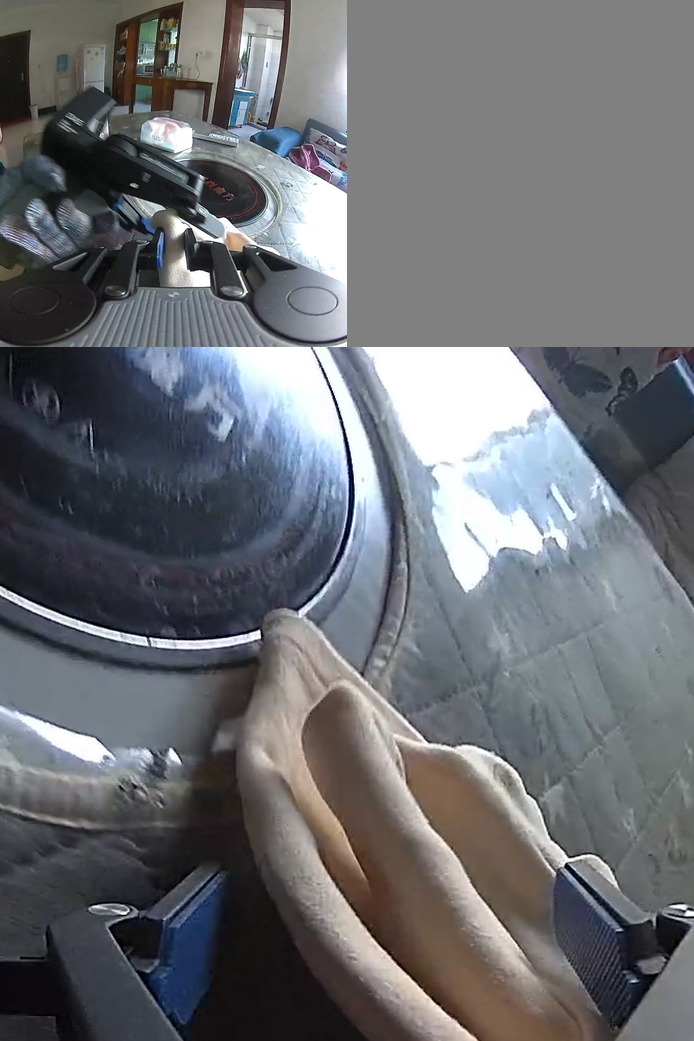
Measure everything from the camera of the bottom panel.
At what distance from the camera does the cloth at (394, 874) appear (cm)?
17.0 cm
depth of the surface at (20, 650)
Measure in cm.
16.6 cm
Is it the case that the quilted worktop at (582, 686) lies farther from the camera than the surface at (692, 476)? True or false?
false
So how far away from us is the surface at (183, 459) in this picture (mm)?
233 mm
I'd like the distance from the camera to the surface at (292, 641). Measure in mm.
214 mm
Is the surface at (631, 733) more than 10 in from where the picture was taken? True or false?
true
